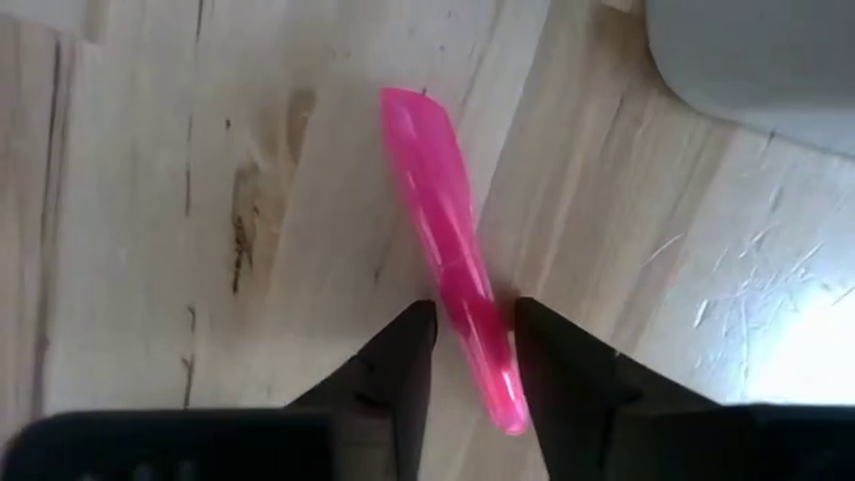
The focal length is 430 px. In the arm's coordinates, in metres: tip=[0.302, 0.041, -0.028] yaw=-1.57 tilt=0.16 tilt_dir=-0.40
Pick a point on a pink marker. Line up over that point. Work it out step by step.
Pink marker: pixel (448, 215)
Going straight down, the gripper lands at: (475, 315)
Error right in the image ≈ -0.009 m
Error up in the image ≈ 0.029 m
Image right, in the arm's axes = (cos(yaw), sin(yaw)) = (cos(-1.57), sin(-1.57)) = (0.001, -1.000)
Image up, in the arm's axes = (-sin(yaw), cos(yaw)) = (1.000, 0.001)
Move = error right · image right + error up · image up = -0.009 · (0.001, -1.000) + 0.029 · (1.000, 0.001) = (0.029, 0.009) m
New position = tip + move = (0.302, 0.041) + (0.029, 0.009) = (0.331, 0.050) m
Distance to move = √(0.029² + 0.009²) = 0.030 m
Lined up before moving (within 0.02 m)? 0.030 ≥ 0.02, so no
